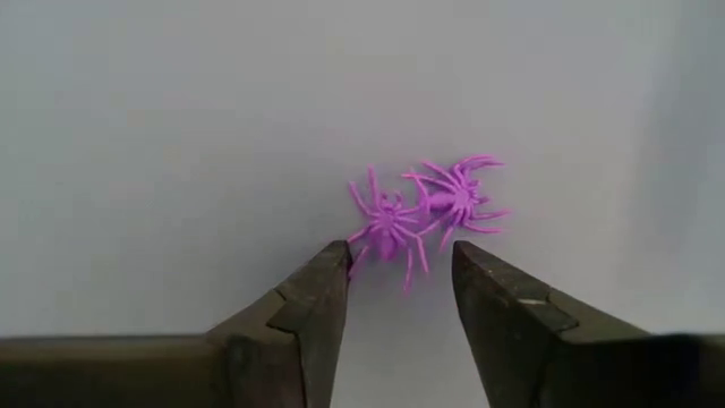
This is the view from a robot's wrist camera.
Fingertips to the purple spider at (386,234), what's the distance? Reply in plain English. Straight-line range from the fingertips to the purple spider at (386,234): 1.0 centimeters.
